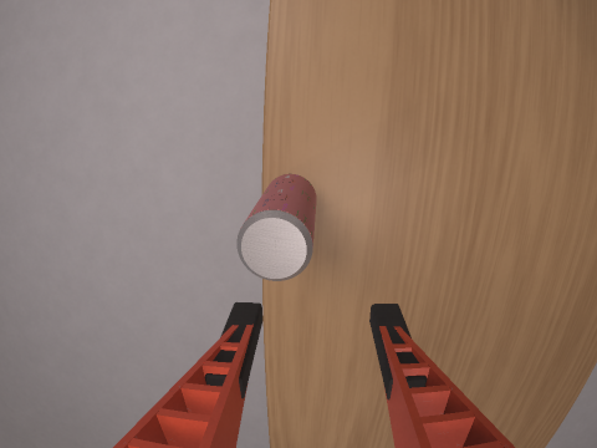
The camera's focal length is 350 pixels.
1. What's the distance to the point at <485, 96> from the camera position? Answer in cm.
Around 31.4 centimetres.
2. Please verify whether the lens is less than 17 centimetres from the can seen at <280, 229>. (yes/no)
No.
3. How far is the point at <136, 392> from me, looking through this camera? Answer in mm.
Estimated at 1319 millimetres.
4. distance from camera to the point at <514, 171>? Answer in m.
The point at <514, 171> sits about 0.336 metres away.
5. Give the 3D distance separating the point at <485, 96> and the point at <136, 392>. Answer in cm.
About 160.9 centimetres apart.
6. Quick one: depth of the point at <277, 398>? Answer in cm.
It's about 46.2 centimetres away.
